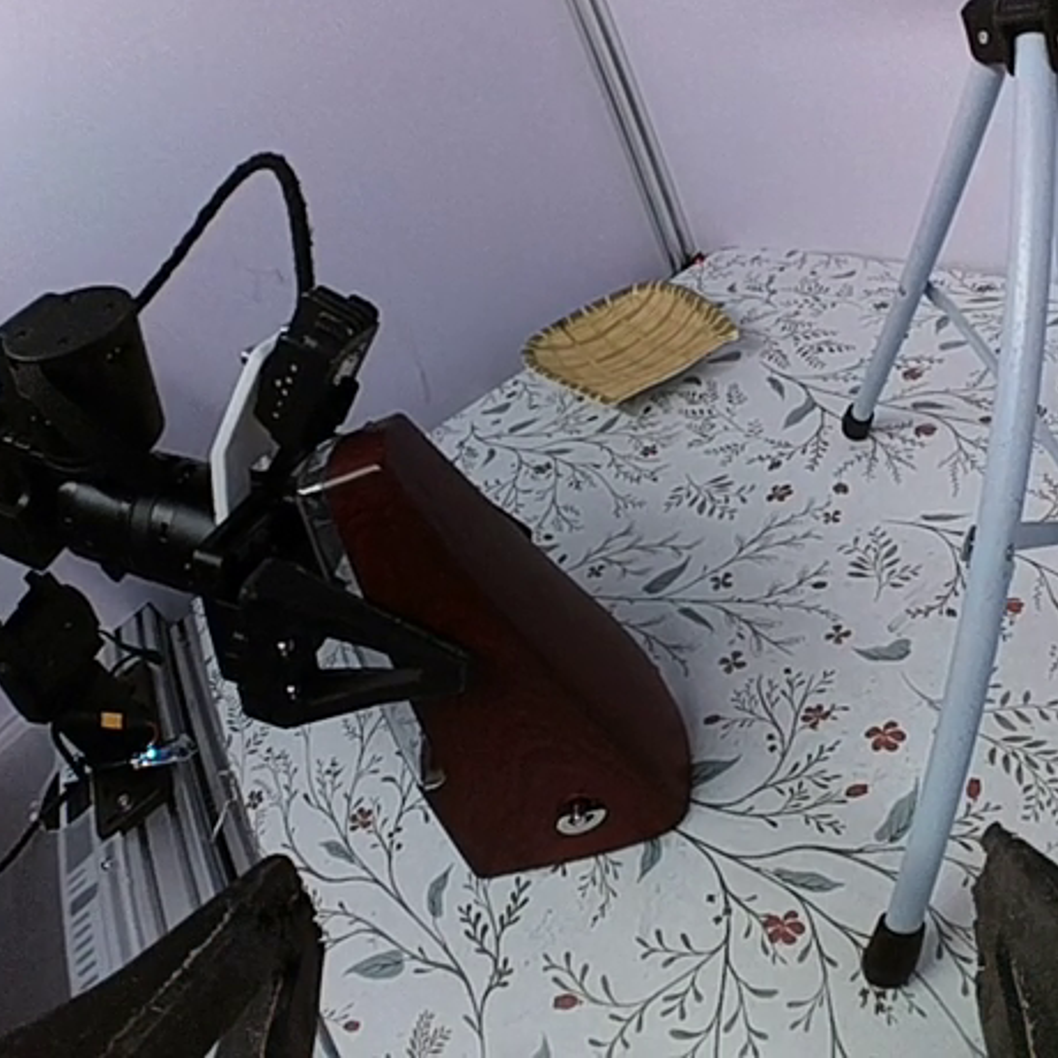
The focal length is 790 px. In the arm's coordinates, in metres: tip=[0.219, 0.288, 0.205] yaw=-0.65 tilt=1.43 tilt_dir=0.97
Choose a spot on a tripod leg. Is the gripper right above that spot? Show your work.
Tripod leg: pixel (893, 953)
Where the gripper would land: below the picture
Gap right in the picture ≈ 0.027 m
Gap up in the picture ≈ 0.053 m
Picture right, in the arm's axes = (cos(yaw), sin(yaw)) = (cos(-0.65), sin(-0.65)) = (0.796, -0.605)
Picture up, in the arm's axes = (-sin(yaw), cos(yaw)) = (0.605, 0.796)
Move = gap right * picture right + gap up * picture up = 0.027 * (0.796, -0.605) + 0.053 * (0.605, 0.796) = (0.054, 0.026) m
New position = tip + move = (0.219, 0.288) + (0.054, 0.026) = (0.273, 0.314) m
Length of the move = sqrt(0.054^2 + 0.026^2) = 0.060 m
Lined up (within 0.02 m)? 0.060 >= 0.02, so no
